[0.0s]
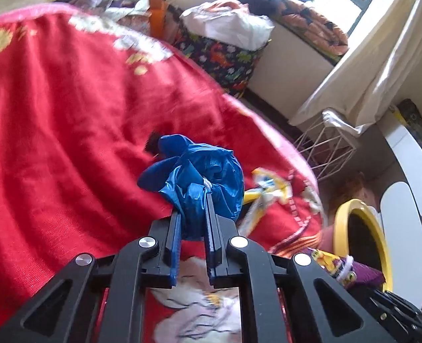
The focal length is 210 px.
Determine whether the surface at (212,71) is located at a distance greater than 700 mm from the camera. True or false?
true
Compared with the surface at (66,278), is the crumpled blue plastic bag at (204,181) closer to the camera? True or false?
false
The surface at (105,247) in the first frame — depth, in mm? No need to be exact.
Estimated at 119 mm.
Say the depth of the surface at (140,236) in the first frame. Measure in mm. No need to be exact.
Its depth is about 138 mm.
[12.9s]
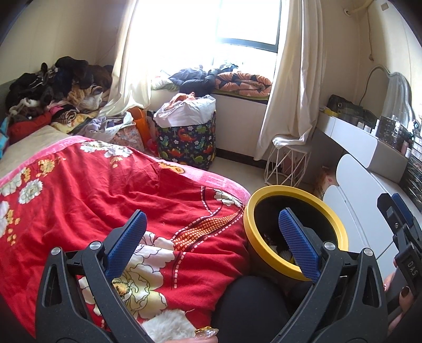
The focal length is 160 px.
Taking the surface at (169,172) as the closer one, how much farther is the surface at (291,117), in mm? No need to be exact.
Around 801 mm deeper.
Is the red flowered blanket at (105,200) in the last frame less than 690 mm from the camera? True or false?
true
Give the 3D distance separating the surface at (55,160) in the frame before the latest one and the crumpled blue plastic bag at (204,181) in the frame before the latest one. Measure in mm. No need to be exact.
Approximately 114 mm.
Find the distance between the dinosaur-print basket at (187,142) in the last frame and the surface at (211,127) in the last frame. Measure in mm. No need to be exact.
Just about 234 mm.
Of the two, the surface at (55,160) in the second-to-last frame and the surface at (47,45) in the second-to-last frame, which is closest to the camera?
It's the surface at (55,160) in the second-to-last frame.
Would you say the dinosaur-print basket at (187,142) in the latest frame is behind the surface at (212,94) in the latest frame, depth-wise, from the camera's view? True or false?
false
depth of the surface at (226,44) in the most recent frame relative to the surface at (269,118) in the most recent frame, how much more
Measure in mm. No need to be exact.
The surface at (226,44) in the most recent frame sits 518 mm further back.
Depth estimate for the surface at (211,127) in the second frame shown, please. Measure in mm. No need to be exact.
Looks like 1302 mm.
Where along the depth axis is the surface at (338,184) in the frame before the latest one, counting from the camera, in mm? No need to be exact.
About 1361 mm.
